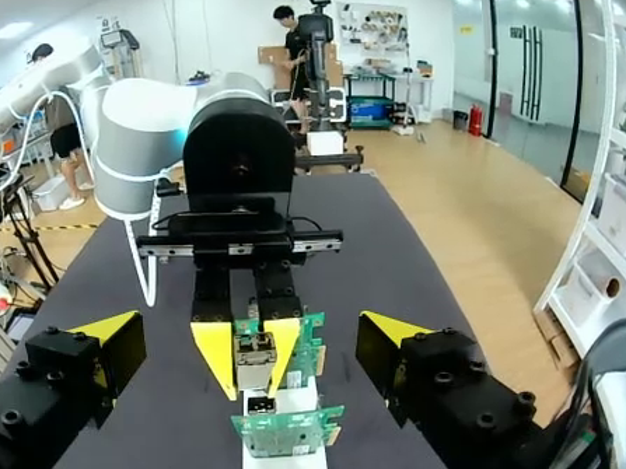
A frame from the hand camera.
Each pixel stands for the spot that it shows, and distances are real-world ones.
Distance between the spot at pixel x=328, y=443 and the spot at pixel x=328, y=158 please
In the real scene, the spot at pixel x=328, y=443 and the spot at pixel x=328, y=158 are separated by 206.5 cm, point to point.

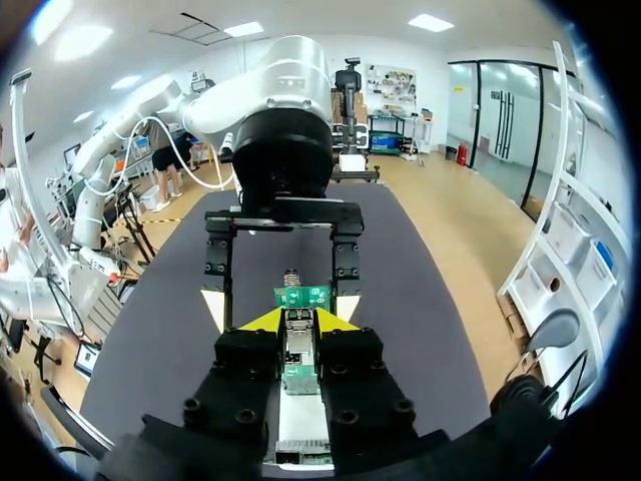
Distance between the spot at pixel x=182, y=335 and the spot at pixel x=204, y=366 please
In the real scene, the spot at pixel x=182, y=335 and the spot at pixel x=204, y=366 are separated by 7.7 cm, point to point.

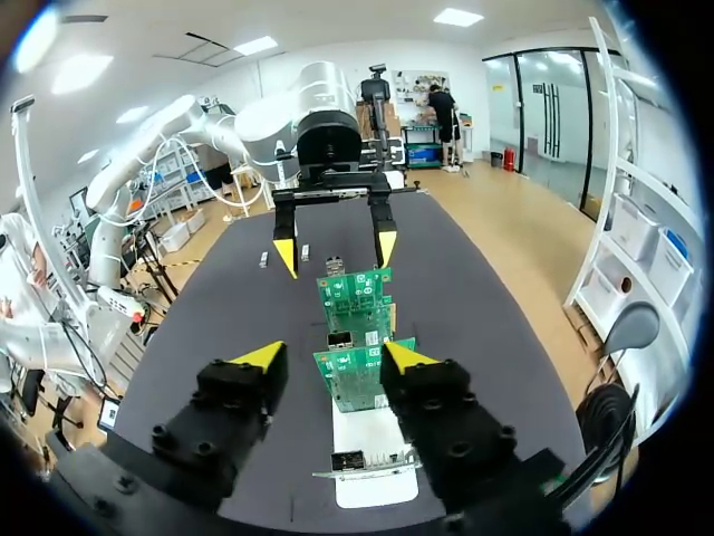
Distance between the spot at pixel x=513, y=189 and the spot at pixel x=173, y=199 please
In the real scene, the spot at pixel x=513, y=189 and the spot at pixel x=173, y=199 are separated by 598.3 cm, point to point.

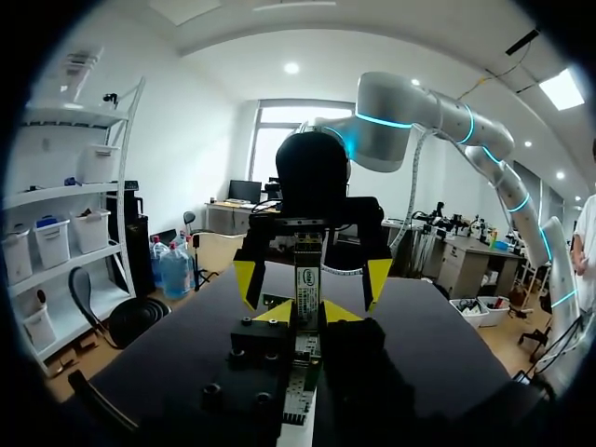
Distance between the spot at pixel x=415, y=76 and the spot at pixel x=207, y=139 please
In the real scene, the spot at pixel x=415, y=76 and the spot at pixel x=207, y=139 are separated by 284.3 cm, point to point.

